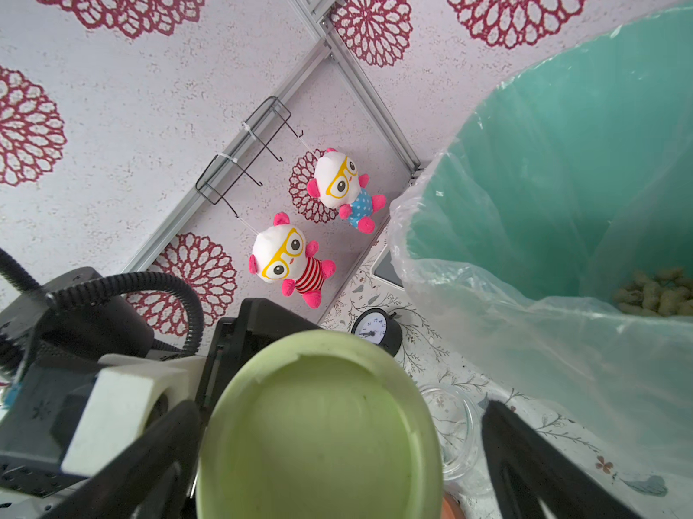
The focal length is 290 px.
farther from lens, the spot at pixel [170, 73] or the spot at pixel [618, 54]:
The spot at pixel [170, 73].
farther target (the spot at pixel [568, 433], the spot at pixel [309, 249]):
The spot at pixel [309, 249].
deeper object, the spot at pixel [522, 118] vs the spot at pixel [134, 469]:
The spot at pixel [522, 118].
depth to the spot at pixel [199, 458]:
9.5 centimeters.
line length the spot at pixel [170, 73] to the spot at pixel [568, 433]:
77.8 centimeters.
